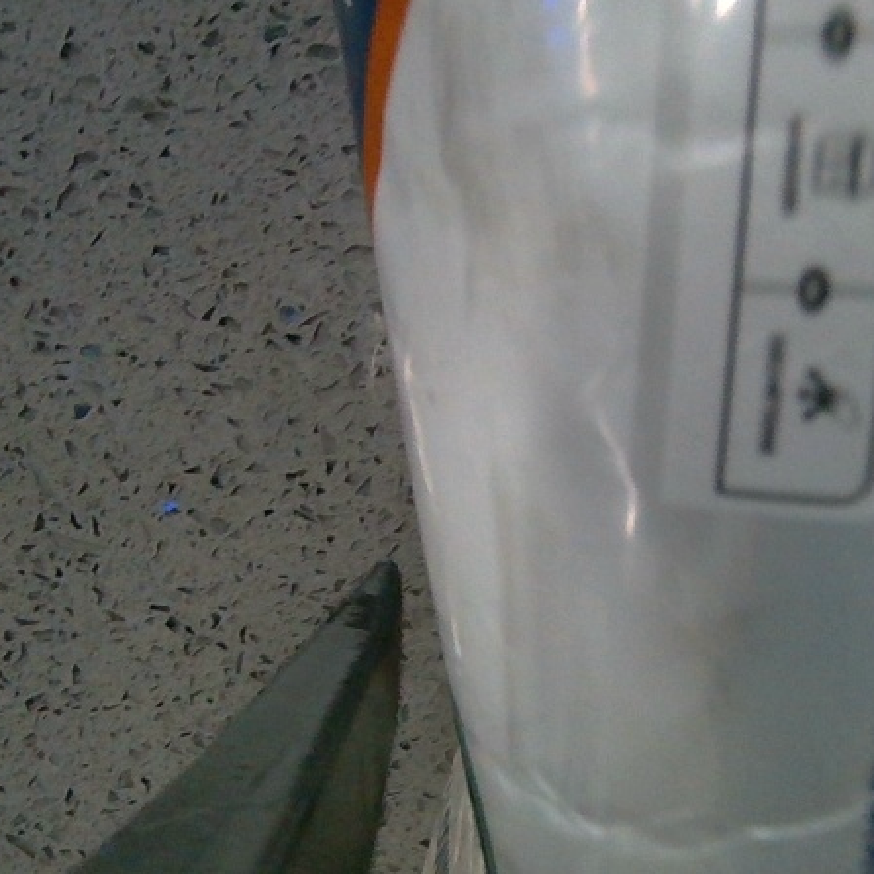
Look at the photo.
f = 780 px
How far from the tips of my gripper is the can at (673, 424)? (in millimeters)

Approx. 51 mm

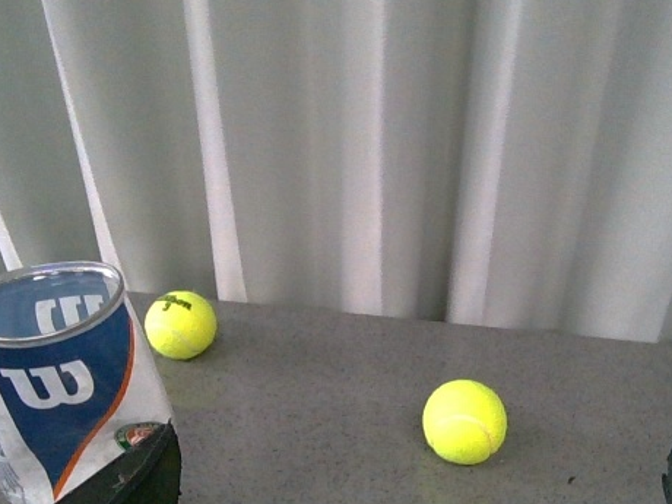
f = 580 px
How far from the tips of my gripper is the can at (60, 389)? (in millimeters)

Approx. 229 mm

